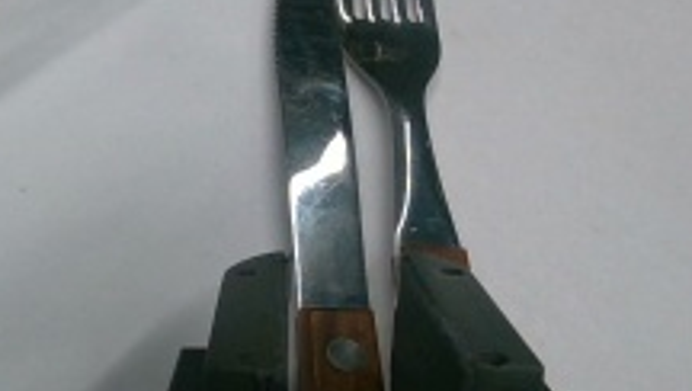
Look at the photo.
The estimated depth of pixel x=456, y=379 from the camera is 7.4cm.
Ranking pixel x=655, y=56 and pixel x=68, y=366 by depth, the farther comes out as pixel x=655, y=56.
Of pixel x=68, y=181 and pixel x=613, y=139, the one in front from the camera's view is pixel x=68, y=181.
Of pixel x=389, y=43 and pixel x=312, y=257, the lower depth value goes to pixel x=312, y=257.
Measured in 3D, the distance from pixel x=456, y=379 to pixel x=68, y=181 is 9.1cm.
